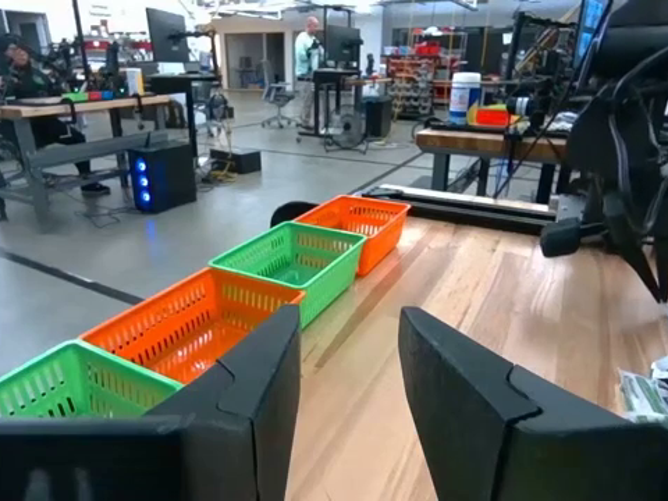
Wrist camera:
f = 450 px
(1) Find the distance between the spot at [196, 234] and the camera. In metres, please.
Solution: About 2.950 m from the camera.
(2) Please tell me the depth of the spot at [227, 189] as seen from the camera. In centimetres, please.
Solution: Somewhere near 393.2 cm.
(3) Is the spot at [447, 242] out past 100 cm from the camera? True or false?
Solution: False
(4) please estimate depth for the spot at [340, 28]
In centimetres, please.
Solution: Around 509.3 cm.
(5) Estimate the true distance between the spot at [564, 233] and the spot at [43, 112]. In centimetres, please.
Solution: 312.2 cm
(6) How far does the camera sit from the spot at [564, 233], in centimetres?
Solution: 48.8 cm.
